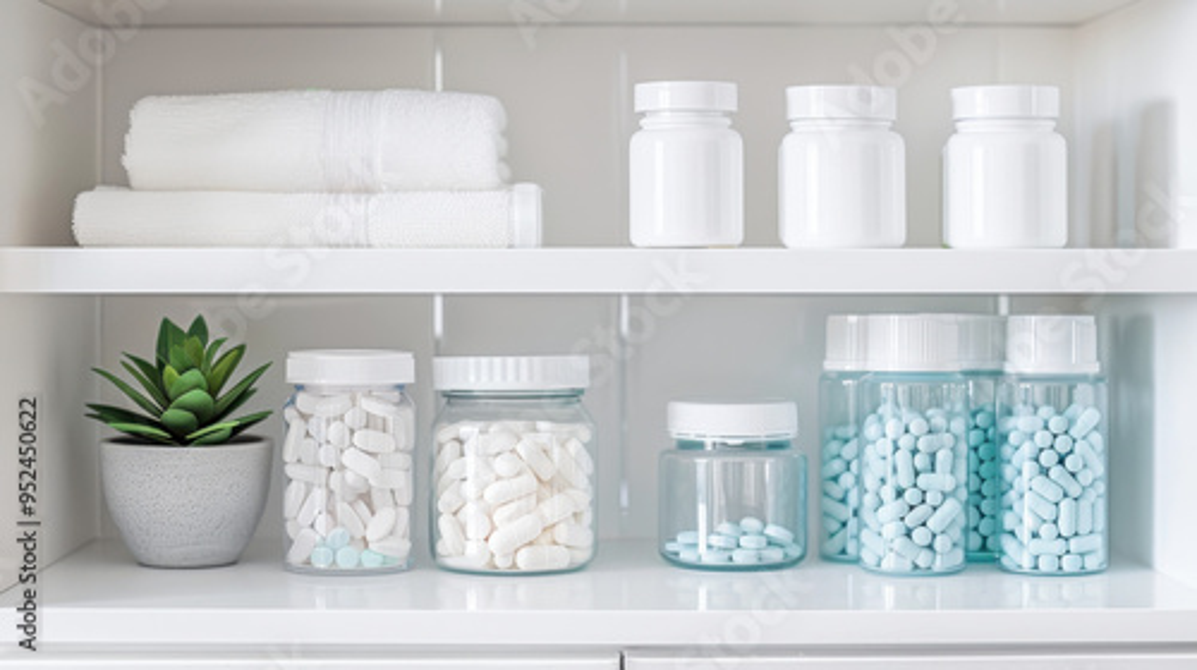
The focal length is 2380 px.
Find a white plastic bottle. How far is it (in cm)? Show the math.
Location: (688, 166)
Edge pixels: (685, 82), (688, 245)
Span in pixels = √((688 - 685)² + (245 - 82)²) = 163 px
Physical span ≈ 10.1 cm
Distance from the camera = focal length · physical span / span in pixels = 2380 · 10.1 / 163 = 147.5 cm
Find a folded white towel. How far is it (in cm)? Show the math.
Location: (310, 218)
Edge pixels: (75, 218), (539, 218)
Span in pixels = 539 - 75 = 464 px
Physical span ≈ 29.1 cm
Distance from the camera = focal length · physical span / span in pixels = 2380 · 29.1 / 464 = 149.3 cm
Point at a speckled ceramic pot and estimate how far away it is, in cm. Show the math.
Location: (185, 498)
Edge pixels: (104, 496), (264, 498)
Span in pixels = √((264 - 104)² + (498 - 496)²) = 160 px
Physical span ≈ 10.3 cm
Distance from the camera = focal length · physical span / span in pixels = 2380 · 10.3 / 160 = 153.2 cm
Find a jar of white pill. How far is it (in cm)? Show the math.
Location: (1054, 448)
Edge pixels: (1052, 317), (1054, 575)
Span in pixels = √((1054 - 1052)² + (575 - 317)²) = 258 px
Physical span ≈ 16.3 cm
Distance from the camera = focal length · physical span / span in pixels = 2380 · 16.3 / 258 = 150.4 cm
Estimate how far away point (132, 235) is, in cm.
149.6
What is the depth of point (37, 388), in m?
1.518
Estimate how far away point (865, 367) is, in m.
1.548
